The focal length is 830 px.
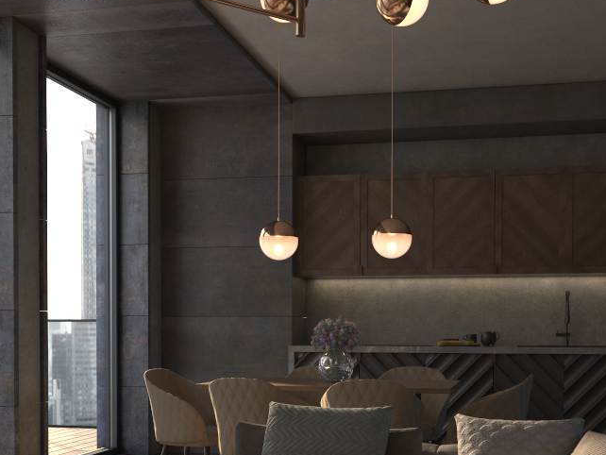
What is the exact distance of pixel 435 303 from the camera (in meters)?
7.28

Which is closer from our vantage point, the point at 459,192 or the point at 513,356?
the point at 513,356

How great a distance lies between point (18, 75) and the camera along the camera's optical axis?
5525 millimetres

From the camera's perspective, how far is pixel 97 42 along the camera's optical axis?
5894mm

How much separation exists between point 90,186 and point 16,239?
160 centimetres

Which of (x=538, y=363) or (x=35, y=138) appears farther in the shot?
(x=538, y=363)

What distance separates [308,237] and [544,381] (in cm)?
234

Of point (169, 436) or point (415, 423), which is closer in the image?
point (415, 423)

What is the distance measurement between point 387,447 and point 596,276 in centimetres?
434

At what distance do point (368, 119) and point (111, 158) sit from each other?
85.7 inches

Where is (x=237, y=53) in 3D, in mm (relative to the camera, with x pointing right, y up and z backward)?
(-449, 1192, -6063)

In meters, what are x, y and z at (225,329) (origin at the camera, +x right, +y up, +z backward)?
(-0.68, -0.89, -7.23)

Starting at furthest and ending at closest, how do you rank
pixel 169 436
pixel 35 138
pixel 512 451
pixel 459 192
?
pixel 459 192 > pixel 35 138 > pixel 169 436 > pixel 512 451

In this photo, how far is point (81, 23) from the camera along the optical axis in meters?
5.55

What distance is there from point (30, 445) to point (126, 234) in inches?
90.6

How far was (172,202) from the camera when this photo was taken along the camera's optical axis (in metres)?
7.49

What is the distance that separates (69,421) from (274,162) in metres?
2.72

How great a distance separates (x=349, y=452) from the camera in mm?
3100

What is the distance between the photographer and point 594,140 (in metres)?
7.12

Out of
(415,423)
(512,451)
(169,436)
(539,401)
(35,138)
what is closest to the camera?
(512,451)

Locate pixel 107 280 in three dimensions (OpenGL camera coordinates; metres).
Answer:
(-1.63, -0.45, -7.04)

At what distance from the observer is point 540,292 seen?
7.07 m

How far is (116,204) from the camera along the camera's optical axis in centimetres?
720
